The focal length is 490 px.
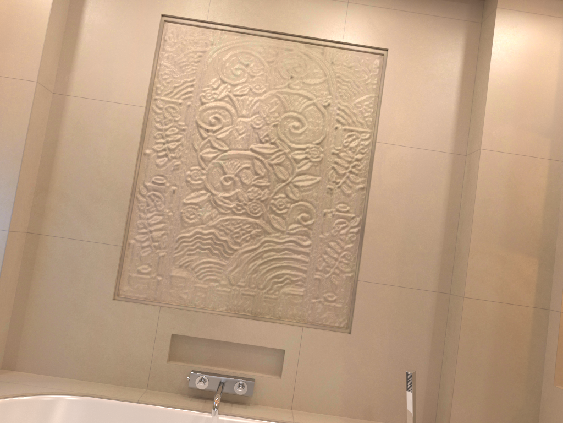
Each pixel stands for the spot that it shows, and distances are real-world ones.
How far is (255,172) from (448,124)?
923 mm

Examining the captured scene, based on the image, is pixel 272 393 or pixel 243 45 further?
pixel 243 45

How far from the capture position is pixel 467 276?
2.06m

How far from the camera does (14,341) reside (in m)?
2.13

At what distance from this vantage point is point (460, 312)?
2.07 m

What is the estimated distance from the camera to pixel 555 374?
197cm

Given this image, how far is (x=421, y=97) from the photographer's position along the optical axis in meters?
2.27

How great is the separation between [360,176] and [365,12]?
772mm

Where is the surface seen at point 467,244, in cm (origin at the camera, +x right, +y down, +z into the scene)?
(80, 14, 210)

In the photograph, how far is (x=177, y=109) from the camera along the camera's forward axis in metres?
2.26

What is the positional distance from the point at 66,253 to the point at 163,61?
3.22 ft

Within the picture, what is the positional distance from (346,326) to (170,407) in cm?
83

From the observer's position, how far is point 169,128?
2.25 m

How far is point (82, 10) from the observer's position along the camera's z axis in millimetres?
2253

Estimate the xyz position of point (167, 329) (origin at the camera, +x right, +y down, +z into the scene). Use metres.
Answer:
(-0.50, 0.52, 2.15)

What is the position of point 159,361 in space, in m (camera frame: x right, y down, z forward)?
(-0.54, 0.66, 2.14)

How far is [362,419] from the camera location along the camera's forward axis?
215 centimetres

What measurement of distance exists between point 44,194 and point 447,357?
1928 mm

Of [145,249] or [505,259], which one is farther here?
[145,249]

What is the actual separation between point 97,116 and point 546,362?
2220mm
